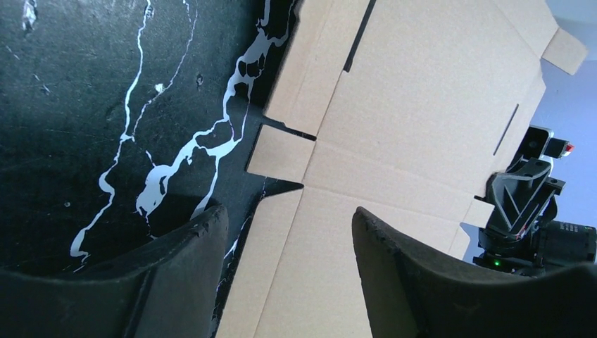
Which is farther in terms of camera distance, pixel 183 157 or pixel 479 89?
pixel 479 89

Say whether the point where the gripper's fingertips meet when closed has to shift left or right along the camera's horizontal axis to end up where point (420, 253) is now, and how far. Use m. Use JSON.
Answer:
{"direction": "right", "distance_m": 0.038}

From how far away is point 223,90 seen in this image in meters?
0.125

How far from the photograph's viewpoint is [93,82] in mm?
86

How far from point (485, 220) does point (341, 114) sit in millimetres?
257

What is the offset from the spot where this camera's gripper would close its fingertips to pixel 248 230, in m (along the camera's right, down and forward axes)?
(-0.023, 0.016, 0.023)

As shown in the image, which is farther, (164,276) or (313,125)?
(313,125)

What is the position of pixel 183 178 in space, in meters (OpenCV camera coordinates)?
(-0.045, 0.003, 0.125)

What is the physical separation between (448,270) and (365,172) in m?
0.140

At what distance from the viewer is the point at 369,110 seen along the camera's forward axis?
0.610ft

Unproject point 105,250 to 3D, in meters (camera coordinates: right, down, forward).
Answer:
(-0.067, 0.028, 0.109)

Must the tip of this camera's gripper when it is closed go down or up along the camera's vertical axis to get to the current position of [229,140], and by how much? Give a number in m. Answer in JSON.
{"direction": "up", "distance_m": 0.032}

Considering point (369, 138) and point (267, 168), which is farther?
point (369, 138)

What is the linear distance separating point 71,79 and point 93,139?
0.73 inches

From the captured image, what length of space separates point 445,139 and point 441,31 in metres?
0.083

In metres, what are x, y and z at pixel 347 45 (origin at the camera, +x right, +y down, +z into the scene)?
(0.029, -0.067, 0.160)

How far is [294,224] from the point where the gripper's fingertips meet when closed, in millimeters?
43

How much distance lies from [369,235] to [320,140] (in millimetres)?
78

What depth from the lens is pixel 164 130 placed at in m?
0.110

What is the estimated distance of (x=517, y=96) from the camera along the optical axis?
27.8cm

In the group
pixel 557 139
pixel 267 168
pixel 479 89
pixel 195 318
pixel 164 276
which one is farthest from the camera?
pixel 557 139

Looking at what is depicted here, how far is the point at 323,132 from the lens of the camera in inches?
6.82

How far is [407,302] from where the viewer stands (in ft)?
0.245

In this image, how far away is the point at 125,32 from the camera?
0.288ft

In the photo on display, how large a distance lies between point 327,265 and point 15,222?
179 mm

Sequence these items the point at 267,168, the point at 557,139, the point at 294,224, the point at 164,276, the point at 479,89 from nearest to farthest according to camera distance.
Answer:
1. the point at 164,276
2. the point at 267,168
3. the point at 294,224
4. the point at 479,89
5. the point at 557,139

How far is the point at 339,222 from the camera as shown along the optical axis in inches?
8.28
